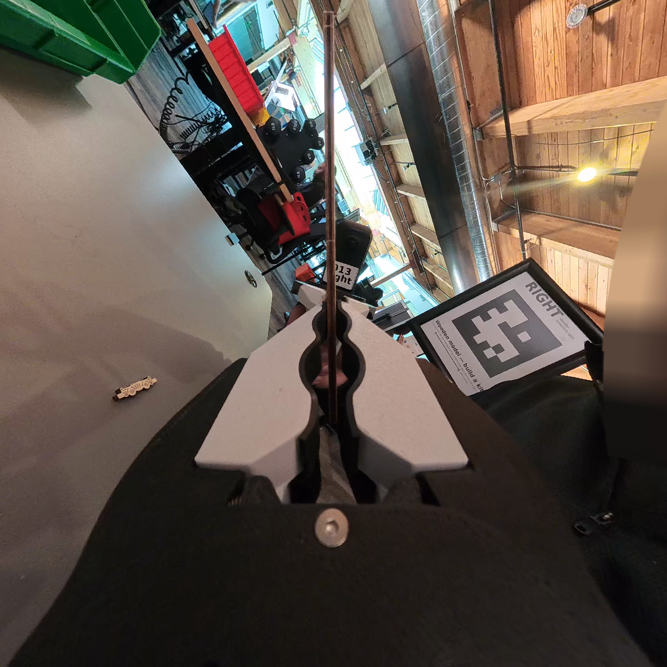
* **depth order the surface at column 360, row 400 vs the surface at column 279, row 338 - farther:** The surface at column 279, row 338.
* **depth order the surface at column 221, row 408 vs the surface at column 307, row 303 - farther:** The surface at column 307, row 303.
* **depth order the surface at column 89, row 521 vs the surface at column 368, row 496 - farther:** The surface at column 368, row 496.
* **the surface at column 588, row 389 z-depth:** 33 cm.
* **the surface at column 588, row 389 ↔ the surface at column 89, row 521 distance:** 46 cm.
